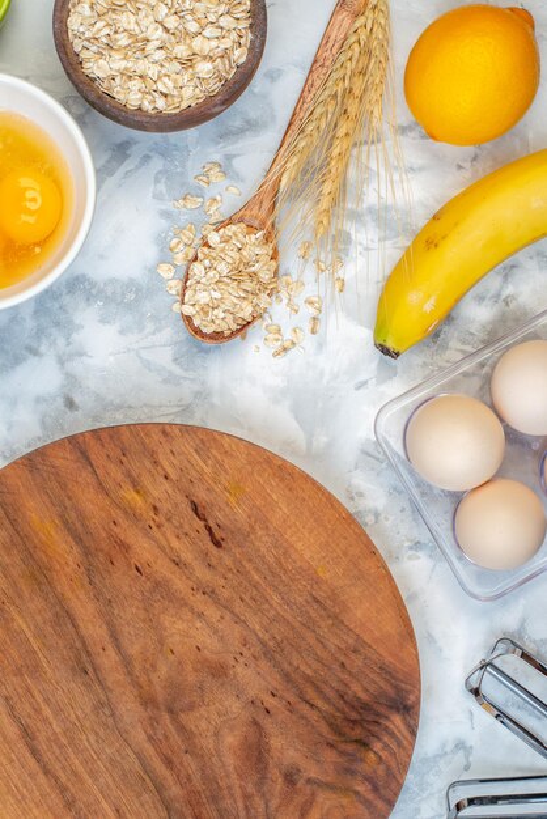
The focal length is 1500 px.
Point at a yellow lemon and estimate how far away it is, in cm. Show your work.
Position in the image: (473, 73)
Edge pixels: (428, 134), (522, 9)
Apparent size = sqrt((522 - 428)**2 + (134 - 9)**2) = 156 px
Physical size ~ 7.1 cm
Distance from the camera = focal length * physical size / apparent size = 1500 * 7.1 / 156 = 68.3 cm
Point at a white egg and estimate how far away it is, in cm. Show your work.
Position in the image: (456, 442)
Edge pixels: (408, 421), (500, 462)
Apparent size = sqrt((500 - 408)**2 + (462 - 421)**2) = 101 px
Physical size ~ 4.6 cm
Distance from the camera = focal length * physical size / apparent size = 1500 * 4.6 / 101 = 68.3 cm
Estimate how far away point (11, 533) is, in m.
0.696
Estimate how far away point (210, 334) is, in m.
0.725
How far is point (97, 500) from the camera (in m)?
0.698
